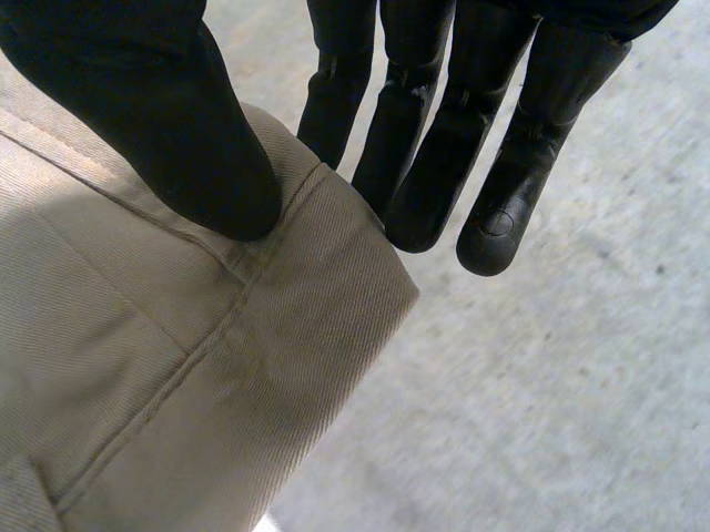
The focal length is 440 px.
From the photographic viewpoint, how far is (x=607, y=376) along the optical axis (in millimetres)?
520

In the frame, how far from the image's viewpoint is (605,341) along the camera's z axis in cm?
52.5

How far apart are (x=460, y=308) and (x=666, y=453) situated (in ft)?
0.920

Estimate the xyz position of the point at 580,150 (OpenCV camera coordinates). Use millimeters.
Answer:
(294, -144, 556)

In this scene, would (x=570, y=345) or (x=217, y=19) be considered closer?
(x=570, y=345)

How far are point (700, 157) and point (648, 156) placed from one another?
55mm

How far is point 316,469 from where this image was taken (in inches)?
23.52

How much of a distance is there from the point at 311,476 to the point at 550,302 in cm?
39.4

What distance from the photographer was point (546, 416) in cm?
53.2

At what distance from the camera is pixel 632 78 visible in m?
0.550

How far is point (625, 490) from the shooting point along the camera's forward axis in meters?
0.503

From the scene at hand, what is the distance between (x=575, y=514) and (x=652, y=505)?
0.084 meters

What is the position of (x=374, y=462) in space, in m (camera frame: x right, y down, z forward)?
(0.031, 0.267, 0.579)

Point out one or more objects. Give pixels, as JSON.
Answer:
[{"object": "hem", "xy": [223, 367]}]

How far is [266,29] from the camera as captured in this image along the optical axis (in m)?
0.696

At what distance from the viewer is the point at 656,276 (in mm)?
518

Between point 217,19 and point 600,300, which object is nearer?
point 600,300
